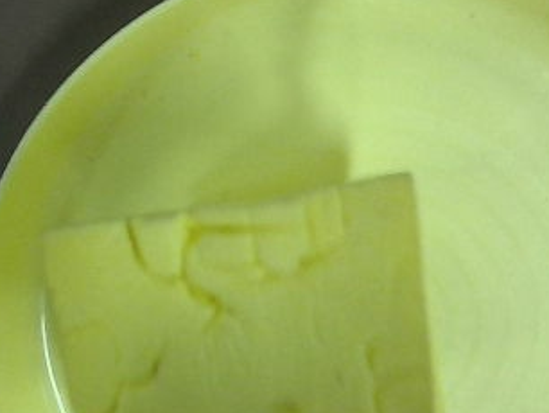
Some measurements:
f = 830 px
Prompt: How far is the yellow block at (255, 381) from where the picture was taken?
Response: Approximately 165 millimetres

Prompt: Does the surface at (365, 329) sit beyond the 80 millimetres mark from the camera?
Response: Yes

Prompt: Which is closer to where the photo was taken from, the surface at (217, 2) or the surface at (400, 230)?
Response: The surface at (400, 230)

